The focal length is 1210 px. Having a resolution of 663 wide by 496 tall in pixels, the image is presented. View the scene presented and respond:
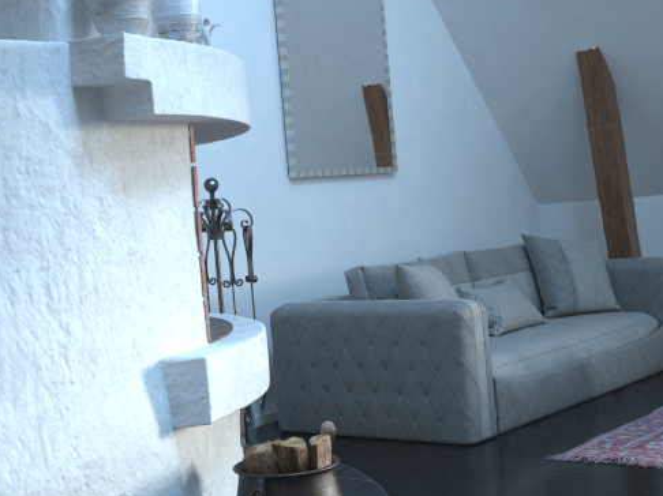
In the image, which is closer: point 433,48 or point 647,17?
point 647,17

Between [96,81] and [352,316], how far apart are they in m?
2.43

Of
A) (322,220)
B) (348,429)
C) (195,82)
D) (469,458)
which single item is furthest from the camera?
(322,220)

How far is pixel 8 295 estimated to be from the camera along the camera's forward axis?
3171 mm

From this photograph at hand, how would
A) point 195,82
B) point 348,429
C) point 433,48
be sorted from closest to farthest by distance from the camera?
point 195,82, point 348,429, point 433,48

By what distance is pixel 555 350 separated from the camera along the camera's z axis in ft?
19.5

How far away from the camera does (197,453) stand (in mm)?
3758

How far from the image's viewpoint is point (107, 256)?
3.45 metres

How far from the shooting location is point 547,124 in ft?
25.9

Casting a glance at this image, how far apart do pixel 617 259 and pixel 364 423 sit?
234cm

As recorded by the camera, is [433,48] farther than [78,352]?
Yes

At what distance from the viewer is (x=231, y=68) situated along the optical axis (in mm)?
3922

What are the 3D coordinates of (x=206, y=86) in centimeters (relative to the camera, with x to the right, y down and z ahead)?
(-38, -50, 369)

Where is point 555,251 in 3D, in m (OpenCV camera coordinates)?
(1.26, 0.02, 6.89)

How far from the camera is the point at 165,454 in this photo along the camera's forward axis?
3559mm

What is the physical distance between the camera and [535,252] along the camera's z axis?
691cm

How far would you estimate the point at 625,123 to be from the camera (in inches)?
300

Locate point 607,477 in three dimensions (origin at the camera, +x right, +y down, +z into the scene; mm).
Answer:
(996, 830, 4480)

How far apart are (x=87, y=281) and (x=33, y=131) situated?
446 millimetres

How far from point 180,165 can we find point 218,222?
158cm

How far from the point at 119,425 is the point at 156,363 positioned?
0.27 m

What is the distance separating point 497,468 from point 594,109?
325 centimetres

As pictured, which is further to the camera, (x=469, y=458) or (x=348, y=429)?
(x=348, y=429)
